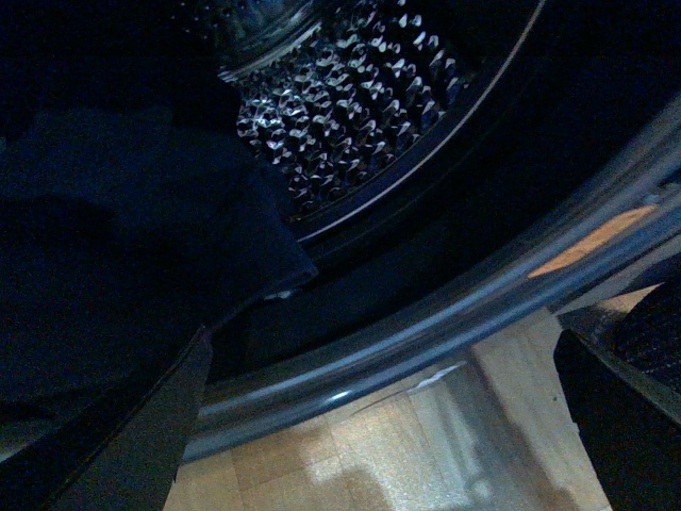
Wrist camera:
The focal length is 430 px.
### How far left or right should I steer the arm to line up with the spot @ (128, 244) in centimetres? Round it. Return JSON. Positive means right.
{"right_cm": -13}

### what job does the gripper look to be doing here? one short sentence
It seems to be loading or unloading dark fabric at a washing machine.

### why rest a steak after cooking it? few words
So it keeps its juices

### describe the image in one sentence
A dim, tilted close-up of a front-loading machine's round opening with a shiny textured metal drum, dark cloth on the left, gripper fingers at the bottom edges and a tan floor below.

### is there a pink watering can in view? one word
No

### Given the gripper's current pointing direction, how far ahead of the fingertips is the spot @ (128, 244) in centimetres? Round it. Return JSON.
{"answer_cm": 13}

